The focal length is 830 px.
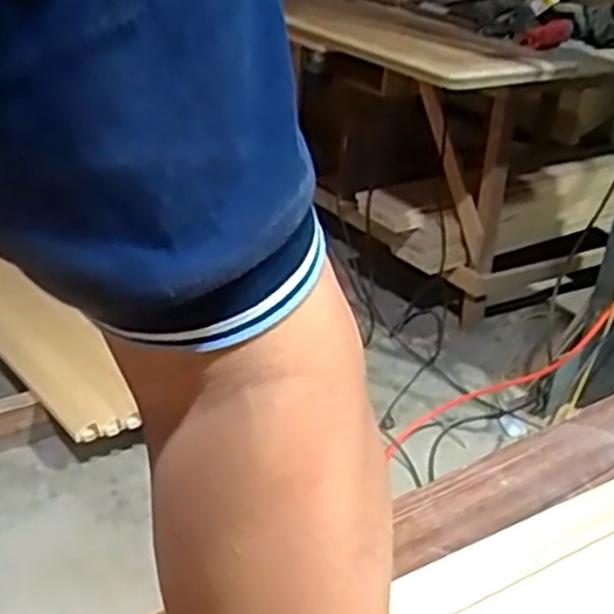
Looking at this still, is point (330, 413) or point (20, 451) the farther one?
point (20, 451)

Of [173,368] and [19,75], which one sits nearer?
[19,75]

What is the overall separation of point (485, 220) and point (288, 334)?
226.1 cm

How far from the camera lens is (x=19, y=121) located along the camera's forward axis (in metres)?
0.218

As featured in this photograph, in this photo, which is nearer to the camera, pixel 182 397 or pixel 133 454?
pixel 182 397

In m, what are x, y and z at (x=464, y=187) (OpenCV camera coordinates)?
(0.455, -0.341, 2.434)

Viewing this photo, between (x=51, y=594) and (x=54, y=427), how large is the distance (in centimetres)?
44.7

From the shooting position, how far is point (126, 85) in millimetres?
226

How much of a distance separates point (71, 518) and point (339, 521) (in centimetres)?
163.9

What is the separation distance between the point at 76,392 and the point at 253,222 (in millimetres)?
1753

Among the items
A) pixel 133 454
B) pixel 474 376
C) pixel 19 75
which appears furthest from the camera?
pixel 474 376

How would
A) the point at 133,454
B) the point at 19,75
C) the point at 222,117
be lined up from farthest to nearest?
the point at 133,454 → the point at 222,117 → the point at 19,75

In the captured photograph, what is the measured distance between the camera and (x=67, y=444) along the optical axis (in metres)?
1.920

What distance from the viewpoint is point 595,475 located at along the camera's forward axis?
2.154ft

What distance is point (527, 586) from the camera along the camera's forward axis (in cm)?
86.5

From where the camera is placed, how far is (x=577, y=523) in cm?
81.1

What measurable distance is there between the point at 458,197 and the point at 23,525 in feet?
4.845

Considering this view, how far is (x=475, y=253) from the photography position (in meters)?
2.481

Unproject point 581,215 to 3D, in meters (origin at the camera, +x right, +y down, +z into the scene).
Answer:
(0.927, -0.304, 2.809)

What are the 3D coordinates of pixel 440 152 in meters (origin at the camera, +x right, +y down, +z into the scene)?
(0.394, -0.448, 2.488)

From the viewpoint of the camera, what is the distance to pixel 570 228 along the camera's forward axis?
2.841 metres

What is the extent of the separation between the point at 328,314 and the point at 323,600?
9.5cm

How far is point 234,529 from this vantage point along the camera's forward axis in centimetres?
26.2
